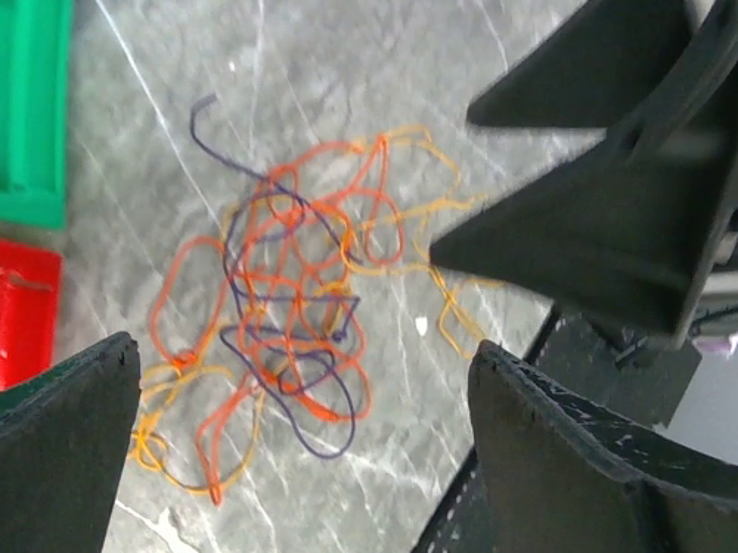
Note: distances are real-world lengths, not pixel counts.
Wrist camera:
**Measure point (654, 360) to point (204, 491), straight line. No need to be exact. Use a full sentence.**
As the crow flies, point (654, 360) to point (204, 491) is 32 cm.

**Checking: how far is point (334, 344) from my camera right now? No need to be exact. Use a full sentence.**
Point (334, 344) appears at a camera distance of 36 cm.

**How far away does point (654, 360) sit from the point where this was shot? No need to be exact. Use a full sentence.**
The estimated depth of point (654, 360) from the camera is 46 cm.

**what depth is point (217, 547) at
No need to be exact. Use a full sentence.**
The range from the camera to point (217, 547) is 32 cm.

